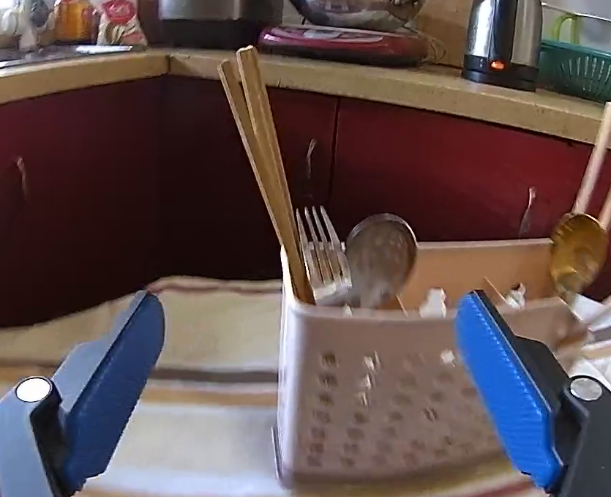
Compute the depth of the beige perforated utensil caddy at pixel (371, 412) in camera coordinates. I need it in inches.
=> 8.4 inches
What's the 3D distance the spot at (562, 200) to the counter at pixel (459, 90)? I need it in inches.
=> 8.8 inches
At what distance from the camera does the spot at (110, 102) appear? I need it in inches.
=> 26.6 inches
Point to the gold spoon, then give the depth in inches.
=> (576, 251), 9.3 inches
What depth would a depth sensor at the camera report for the spot at (437, 258)? I need it in inches.
=> 9.6 inches
